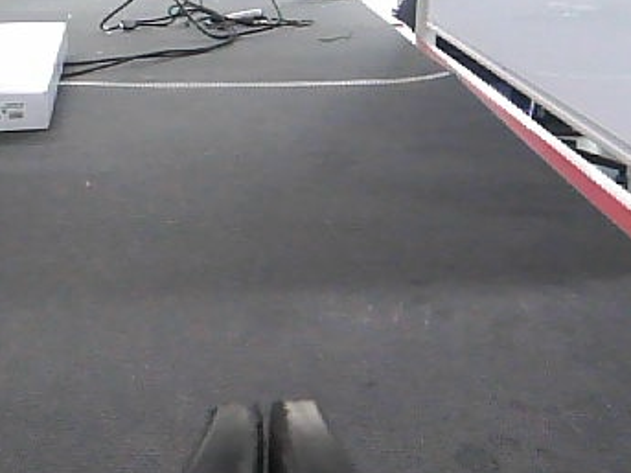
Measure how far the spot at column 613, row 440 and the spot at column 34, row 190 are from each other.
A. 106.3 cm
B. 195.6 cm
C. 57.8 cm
C
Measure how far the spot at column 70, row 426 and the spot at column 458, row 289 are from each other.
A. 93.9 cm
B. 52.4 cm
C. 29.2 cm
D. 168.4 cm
C
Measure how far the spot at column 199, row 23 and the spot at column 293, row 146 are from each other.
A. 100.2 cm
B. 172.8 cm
A
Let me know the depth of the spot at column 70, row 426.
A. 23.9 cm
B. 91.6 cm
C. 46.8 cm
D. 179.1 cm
C
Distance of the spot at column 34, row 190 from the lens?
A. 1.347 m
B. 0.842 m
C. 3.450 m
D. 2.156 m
B
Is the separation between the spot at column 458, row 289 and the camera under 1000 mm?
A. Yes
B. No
A
